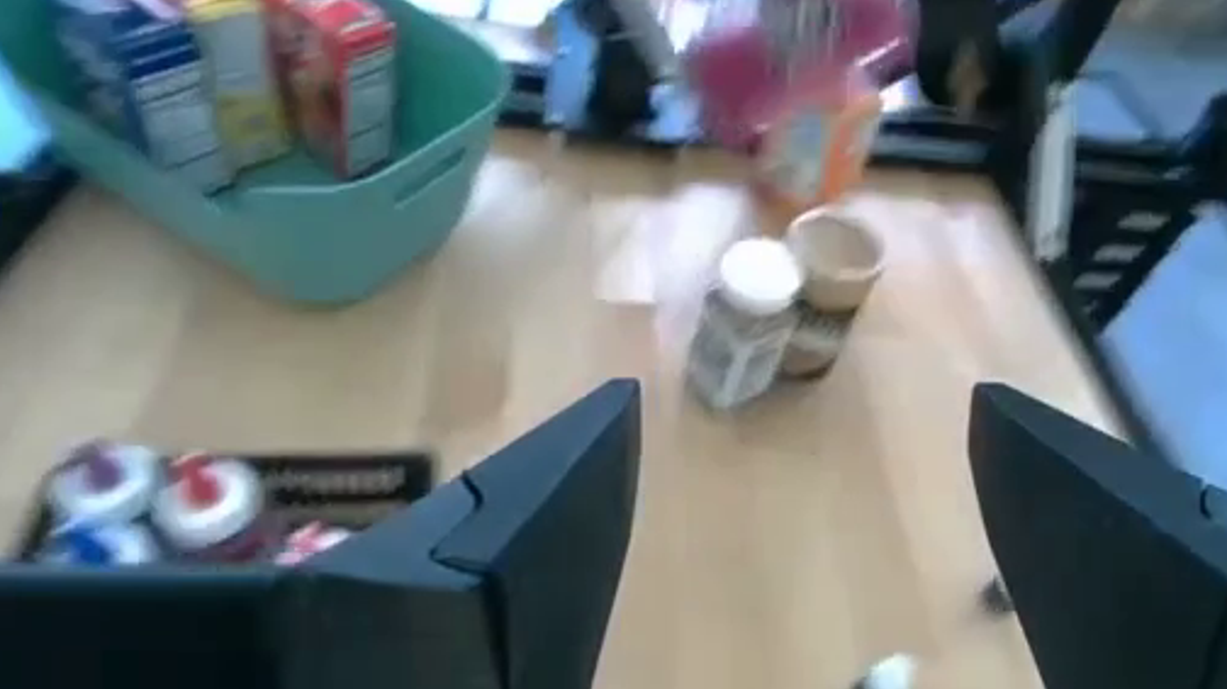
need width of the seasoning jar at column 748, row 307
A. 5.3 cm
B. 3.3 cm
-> A.
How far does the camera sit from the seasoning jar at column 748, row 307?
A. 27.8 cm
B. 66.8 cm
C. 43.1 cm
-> C.
